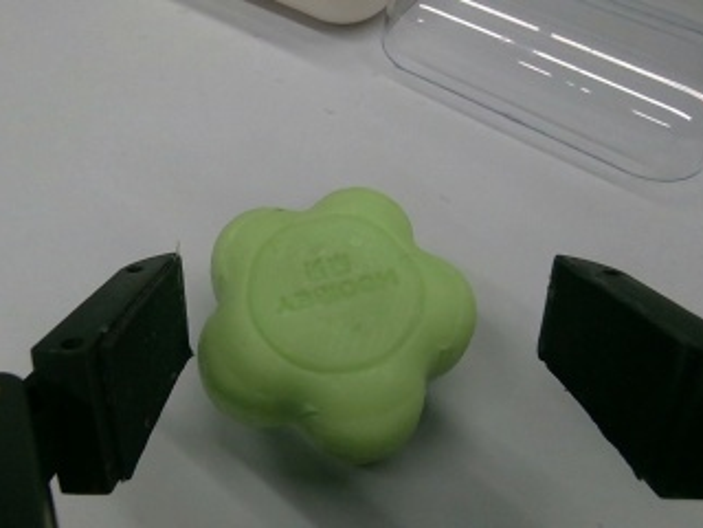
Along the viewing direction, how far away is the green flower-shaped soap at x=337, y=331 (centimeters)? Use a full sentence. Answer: Along the camera's viewing axis, the green flower-shaped soap at x=337, y=331 is 10.3 centimeters out.
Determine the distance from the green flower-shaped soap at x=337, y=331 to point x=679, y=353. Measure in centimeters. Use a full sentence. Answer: In the real scene, the green flower-shaped soap at x=337, y=331 and point x=679, y=353 are separated by 6.0 centimeters, point to point.
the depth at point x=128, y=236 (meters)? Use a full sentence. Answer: From where the picture was taken, point x=128, y=236 is about 0.147 meters away.
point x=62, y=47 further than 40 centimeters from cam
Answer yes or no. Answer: No
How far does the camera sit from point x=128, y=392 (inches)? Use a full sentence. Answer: The depth of point x=128, y=392 is 2.7 inches.
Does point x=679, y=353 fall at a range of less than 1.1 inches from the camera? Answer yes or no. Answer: No
